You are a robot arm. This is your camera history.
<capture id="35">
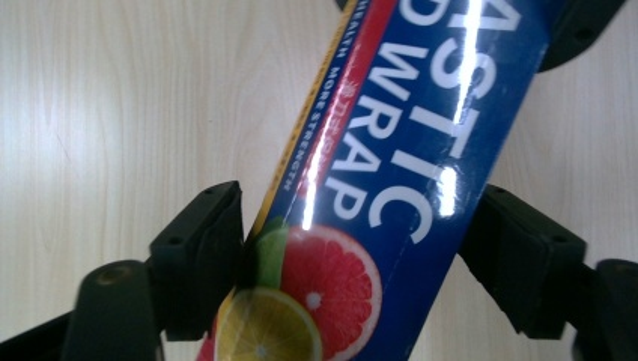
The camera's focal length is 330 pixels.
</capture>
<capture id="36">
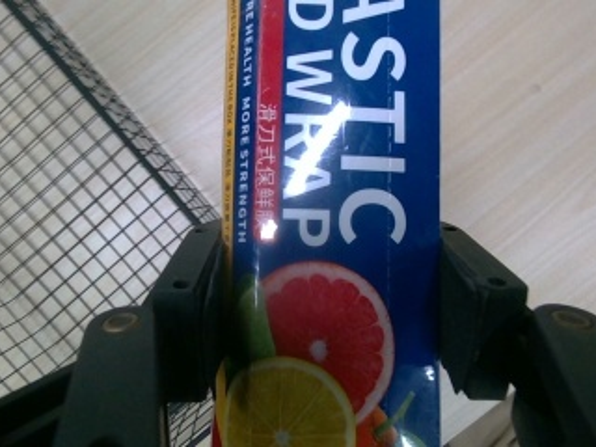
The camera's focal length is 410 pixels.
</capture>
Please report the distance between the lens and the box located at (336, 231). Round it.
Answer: 9 centimeters
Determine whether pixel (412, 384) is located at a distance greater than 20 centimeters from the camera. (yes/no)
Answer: No
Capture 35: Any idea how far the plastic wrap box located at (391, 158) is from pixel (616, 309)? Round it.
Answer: 5 centimeters
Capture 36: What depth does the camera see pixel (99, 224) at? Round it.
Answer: 25 centimeters
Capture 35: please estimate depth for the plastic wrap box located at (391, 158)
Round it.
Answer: 8 centimeters
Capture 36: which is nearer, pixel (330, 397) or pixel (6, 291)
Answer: Pixel (330, 397)
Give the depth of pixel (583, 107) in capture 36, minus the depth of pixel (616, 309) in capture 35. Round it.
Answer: 21 centimeters
